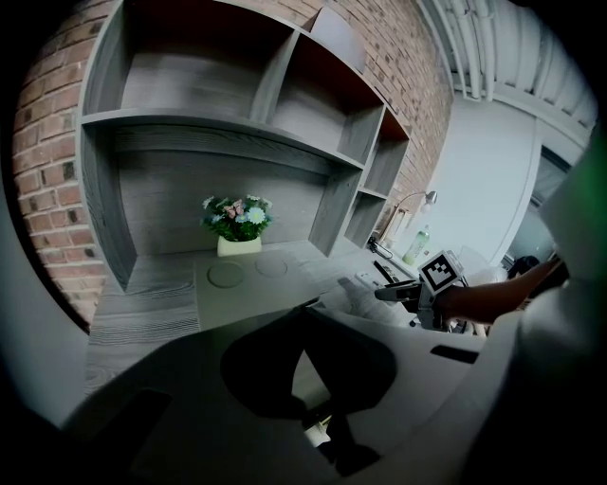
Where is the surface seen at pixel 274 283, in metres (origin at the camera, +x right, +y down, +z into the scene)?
(-0.059, 0.095, 0.301)

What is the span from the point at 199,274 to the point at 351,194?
1.512ft

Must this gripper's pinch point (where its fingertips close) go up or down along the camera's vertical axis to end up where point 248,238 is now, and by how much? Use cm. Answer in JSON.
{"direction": "up", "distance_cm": 5.9}

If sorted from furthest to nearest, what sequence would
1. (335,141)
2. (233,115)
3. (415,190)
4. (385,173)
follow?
1. (415,190)
2. (385,173)
3. (335,141)
4. (233,115)

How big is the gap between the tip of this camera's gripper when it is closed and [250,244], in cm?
30.0

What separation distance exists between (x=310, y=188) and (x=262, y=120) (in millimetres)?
299

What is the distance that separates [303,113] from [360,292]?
0.558 meters

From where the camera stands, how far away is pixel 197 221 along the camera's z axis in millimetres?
336

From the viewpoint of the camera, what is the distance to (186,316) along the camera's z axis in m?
0.214

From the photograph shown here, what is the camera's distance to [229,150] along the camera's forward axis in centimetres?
27.5

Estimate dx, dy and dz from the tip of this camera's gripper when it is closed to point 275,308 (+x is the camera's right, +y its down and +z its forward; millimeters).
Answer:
(-57, 73, 139)

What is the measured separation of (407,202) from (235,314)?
1503mm

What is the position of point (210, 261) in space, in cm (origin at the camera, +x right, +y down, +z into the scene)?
(-21.1, 5.0, 29.6)

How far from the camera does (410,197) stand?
1126 mm

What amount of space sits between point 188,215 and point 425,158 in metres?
1.657

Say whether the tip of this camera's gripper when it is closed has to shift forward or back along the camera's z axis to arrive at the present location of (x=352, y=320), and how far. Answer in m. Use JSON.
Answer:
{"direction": "back", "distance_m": 0.035}

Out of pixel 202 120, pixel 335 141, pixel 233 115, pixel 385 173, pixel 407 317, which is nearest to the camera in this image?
pixel 202 120

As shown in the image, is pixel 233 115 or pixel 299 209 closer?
pixel 233 115

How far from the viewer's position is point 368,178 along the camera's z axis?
2.044 feet

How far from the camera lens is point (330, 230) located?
1.694ft

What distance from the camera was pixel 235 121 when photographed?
171 millimetres

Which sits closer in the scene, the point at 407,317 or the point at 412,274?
the point at 407,317

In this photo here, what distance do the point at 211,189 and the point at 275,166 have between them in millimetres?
182

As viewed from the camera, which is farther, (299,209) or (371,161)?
(371,161)

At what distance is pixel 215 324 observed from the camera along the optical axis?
188mm

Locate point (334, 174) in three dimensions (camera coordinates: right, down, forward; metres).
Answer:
(0.115, -0.232, 0.474)

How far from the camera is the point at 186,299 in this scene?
24.3 cm
